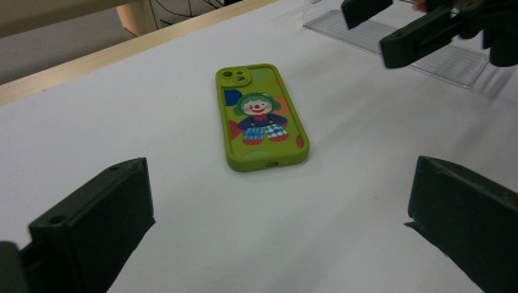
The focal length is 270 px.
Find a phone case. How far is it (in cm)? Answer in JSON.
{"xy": [266, 143], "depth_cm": 24.3}
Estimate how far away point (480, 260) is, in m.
0.06
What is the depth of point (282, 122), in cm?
26.1
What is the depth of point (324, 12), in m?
0.43
